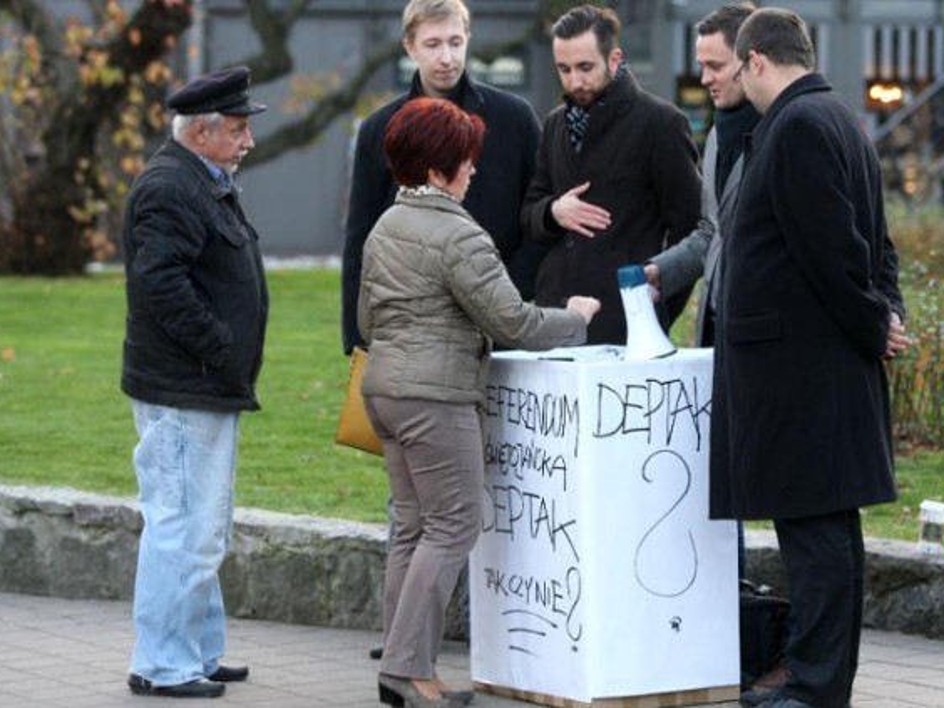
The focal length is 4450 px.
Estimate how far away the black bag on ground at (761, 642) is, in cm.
1334.4
